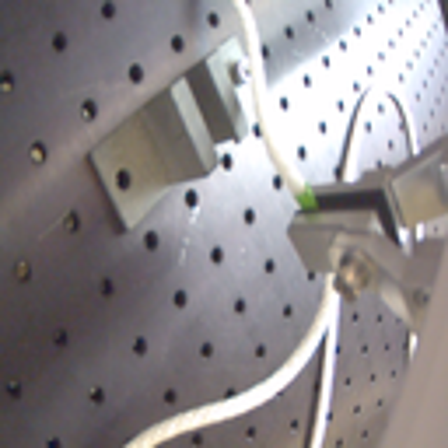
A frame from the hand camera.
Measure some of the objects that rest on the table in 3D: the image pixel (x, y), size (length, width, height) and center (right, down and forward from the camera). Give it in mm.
1. metal bracket: [166, 141], [34, 28, 29], [-28, -18, 138] mm

